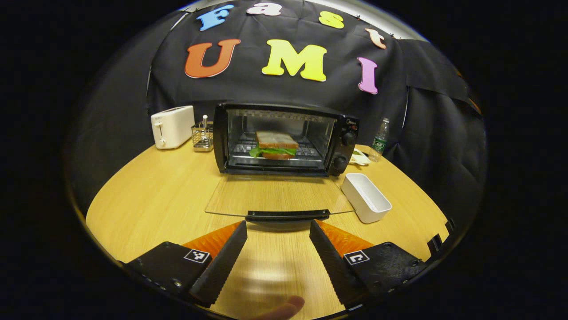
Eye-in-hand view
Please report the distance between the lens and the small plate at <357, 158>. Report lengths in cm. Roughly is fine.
48 cm
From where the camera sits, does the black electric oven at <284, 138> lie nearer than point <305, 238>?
No
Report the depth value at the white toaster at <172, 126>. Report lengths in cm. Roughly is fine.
36 cm
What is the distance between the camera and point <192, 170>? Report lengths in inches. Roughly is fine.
13 in
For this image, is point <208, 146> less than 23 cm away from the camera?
No
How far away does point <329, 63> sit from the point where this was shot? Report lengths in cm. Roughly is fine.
54 cm
